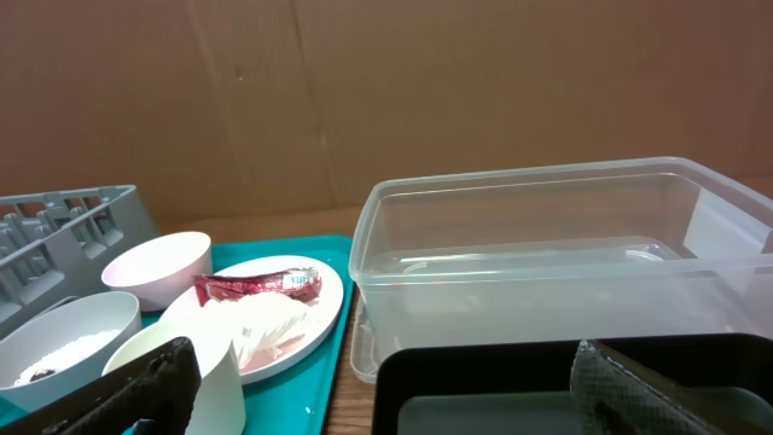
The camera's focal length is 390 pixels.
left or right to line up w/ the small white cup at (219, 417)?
left
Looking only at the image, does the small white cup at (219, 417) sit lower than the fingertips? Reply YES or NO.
YES
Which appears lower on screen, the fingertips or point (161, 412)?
point (161, 412)
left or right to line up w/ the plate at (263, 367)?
left
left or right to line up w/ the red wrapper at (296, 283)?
left
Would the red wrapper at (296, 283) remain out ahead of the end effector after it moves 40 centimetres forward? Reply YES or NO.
NO
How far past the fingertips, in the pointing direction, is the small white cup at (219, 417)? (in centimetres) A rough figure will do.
10 centimetres
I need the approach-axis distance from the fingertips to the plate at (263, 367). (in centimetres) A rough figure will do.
17 centimetres
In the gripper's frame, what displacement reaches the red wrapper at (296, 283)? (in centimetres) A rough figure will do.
10 centimetres left, 17 centimetres down and 29 centimetres forward
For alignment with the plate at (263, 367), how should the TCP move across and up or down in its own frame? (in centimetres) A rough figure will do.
10 centimetres left and 18 centimetres down
